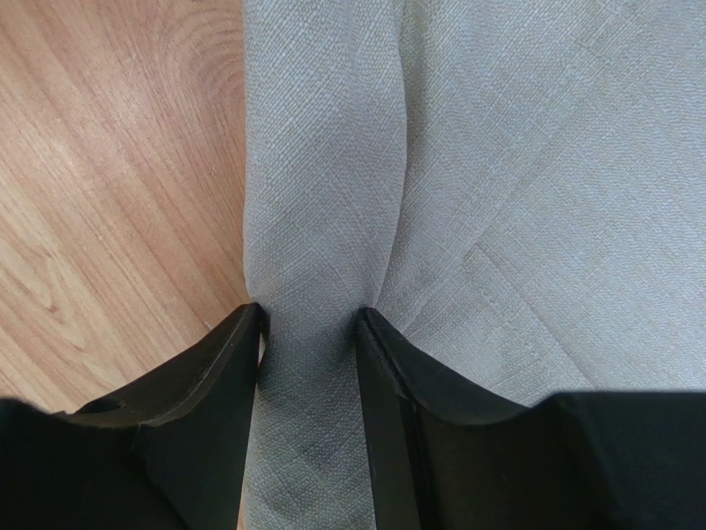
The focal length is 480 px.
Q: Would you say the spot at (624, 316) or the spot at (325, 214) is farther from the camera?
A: The spot at (624, 316).
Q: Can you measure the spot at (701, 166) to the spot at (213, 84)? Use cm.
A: It comes to 16.4 cm.
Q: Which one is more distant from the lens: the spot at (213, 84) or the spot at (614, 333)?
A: That's the spot at (614, 333).
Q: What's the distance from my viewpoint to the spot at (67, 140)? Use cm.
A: Roughly 13.1 cm from the viewpoint.
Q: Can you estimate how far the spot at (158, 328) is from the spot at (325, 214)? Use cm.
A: roughly 6.8 cm
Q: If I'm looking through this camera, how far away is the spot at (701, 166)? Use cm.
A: Approximately 17.1 cm.
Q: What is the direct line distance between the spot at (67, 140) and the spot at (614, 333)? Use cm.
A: Around 19.5 cm.
